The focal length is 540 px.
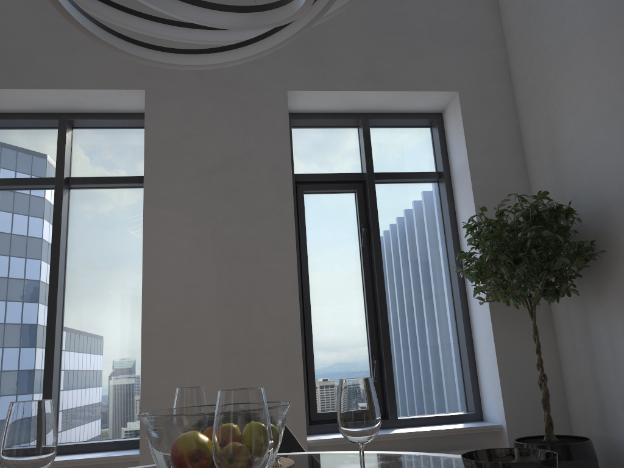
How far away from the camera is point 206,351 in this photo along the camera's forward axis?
3391mm

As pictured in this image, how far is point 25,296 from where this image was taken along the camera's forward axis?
3785mm

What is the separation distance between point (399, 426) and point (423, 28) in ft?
9.78

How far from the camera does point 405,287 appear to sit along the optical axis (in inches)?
163

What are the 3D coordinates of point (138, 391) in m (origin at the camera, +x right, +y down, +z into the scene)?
(-1.20, 1.08, 3.72)

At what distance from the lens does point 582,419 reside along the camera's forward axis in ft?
11.3

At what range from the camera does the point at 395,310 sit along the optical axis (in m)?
4.08

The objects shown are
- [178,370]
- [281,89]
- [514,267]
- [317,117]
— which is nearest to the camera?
[514,267]

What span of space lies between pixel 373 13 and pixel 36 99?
256 cm

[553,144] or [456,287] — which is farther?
[456,287]

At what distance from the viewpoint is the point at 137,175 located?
162 inches

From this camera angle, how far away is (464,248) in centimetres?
407

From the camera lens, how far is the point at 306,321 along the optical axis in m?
3.93

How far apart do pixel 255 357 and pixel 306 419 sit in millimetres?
642

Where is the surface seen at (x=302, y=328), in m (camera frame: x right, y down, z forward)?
(-0.07, 0.67, 3.84)

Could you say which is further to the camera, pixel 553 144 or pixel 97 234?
pixel 97 234

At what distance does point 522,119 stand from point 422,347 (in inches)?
73.2

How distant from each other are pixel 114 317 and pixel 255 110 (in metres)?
1.78

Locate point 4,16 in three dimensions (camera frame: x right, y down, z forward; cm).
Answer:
(-216, -153, 380)

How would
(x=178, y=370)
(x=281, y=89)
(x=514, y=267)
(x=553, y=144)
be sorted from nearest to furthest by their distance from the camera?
(x=514, y=267), (x=178, y=370), (x=553, y=144), (x=281, y=89)

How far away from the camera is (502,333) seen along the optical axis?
12.0ft

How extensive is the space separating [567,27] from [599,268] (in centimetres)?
155

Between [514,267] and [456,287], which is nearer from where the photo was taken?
[514,267]
